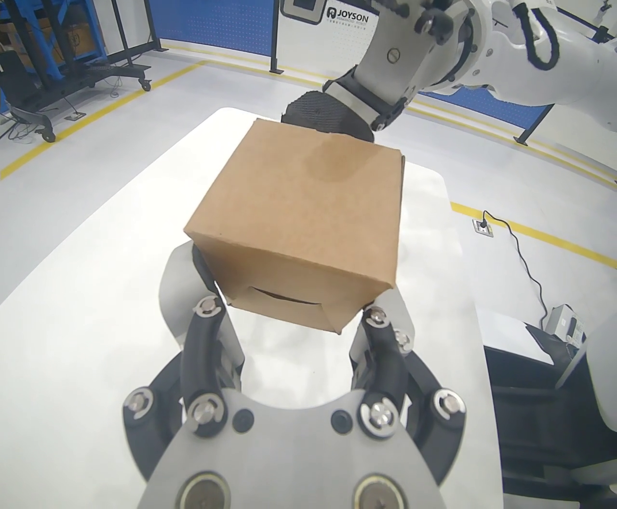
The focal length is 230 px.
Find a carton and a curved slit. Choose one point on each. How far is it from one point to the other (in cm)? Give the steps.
Carton: pixel (309, 212), depth ≈ 9.4 cm
Curved slit: pixel (284, 295), depth ≈ 11.0 cm
Offset across the image ≈ 3.8 cm
Depth offset = 11.0 − 9.4 = 1.6 cm
Straight-line distance = √(offset across the image² + depth offset²) = √(3.8² + 1.6²) = 4.1 cm
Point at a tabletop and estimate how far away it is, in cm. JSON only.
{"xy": [72, 313], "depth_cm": 24.7}
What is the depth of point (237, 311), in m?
0.28
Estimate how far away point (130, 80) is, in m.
2.04
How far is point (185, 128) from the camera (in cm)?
164.3
